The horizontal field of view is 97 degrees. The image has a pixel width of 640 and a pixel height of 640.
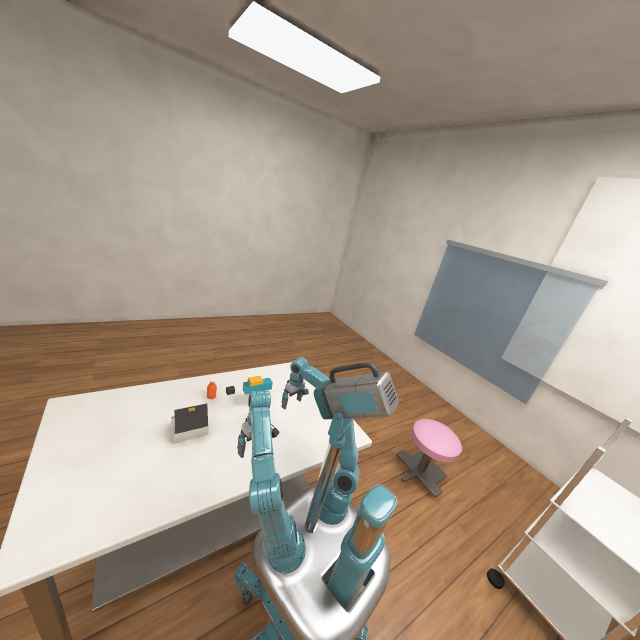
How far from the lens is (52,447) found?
1.253 meters

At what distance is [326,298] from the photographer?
559.9 cm

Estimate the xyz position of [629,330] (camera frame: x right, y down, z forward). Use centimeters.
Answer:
(248.3, 8.4, 224.7)

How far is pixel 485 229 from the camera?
3185 mm

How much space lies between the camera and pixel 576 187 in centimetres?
252.2

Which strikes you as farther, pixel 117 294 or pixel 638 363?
pixel 117 294

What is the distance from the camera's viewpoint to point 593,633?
63.11 inches

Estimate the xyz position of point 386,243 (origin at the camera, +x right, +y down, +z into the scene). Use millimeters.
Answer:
(1051, -1209, 4427)

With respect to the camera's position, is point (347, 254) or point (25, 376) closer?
point (25, 376)

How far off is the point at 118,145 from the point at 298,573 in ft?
13.528

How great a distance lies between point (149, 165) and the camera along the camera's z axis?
3298mm

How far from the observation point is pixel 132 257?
360.9cm

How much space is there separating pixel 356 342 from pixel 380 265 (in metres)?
1.333

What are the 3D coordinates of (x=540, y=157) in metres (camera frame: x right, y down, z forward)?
(2.148, -1.583, 2.729)

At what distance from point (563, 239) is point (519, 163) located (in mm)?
923

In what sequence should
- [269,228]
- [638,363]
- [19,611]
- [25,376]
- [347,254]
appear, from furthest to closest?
[347,254], [269,228], [25,376], [638,363], [19,611]

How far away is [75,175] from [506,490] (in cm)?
536.8

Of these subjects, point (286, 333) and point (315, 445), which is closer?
point (315, 445)

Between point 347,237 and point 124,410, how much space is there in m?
4.500

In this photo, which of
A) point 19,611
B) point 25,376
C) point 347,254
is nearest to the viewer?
point 19,611

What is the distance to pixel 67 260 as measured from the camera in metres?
3.289

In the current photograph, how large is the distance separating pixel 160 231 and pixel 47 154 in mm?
1183

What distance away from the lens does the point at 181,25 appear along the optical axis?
248.9 cm
